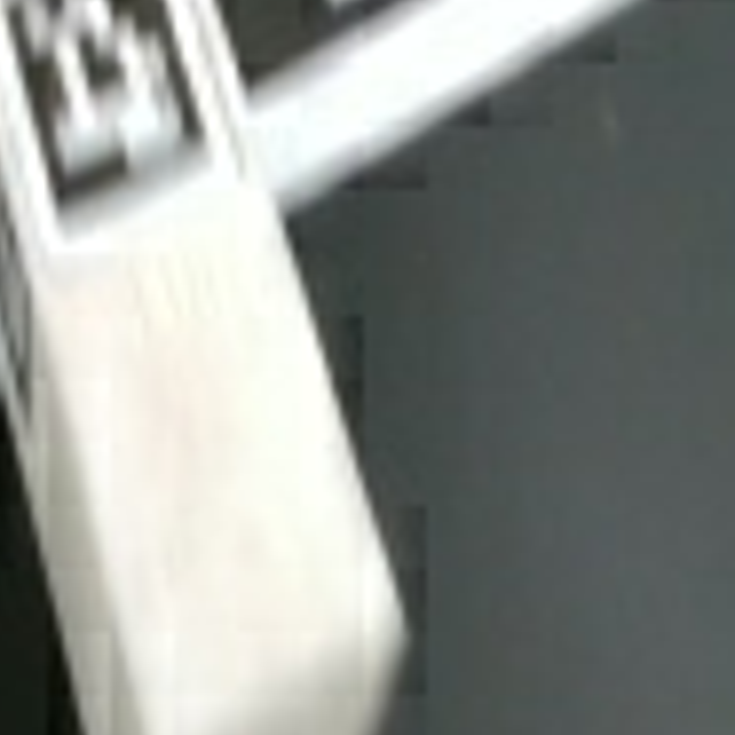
If I'm looking through this camera, how far away is the spot at 90,565? Use cm. Answer in a sentence. The z-distance from the camera to the spot at 90,565 is 13.5 cm.
What is the distance between the camera and the spot at 82,383? Use cm. Answer in a sentence. From the look of it, the spot at 82,383 is 13.8 cm from the camera.
distance camera the spot at 383,636
Use cm. Answer in a sentence. The range from the camera to the spot at 383,636 is 13.8 cm.
